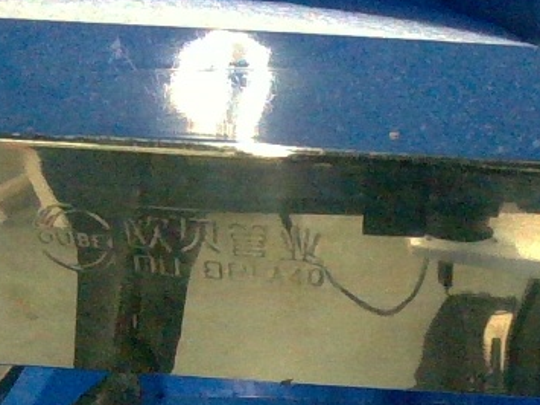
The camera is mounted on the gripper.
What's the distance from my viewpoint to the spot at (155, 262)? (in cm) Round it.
9 centimetres

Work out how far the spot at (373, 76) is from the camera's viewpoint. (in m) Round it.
0.09 metres

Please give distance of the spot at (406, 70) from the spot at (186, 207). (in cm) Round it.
4 centimetres

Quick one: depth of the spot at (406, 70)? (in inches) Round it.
3 inches

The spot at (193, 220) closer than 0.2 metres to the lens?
Yes

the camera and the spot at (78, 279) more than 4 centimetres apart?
Yes

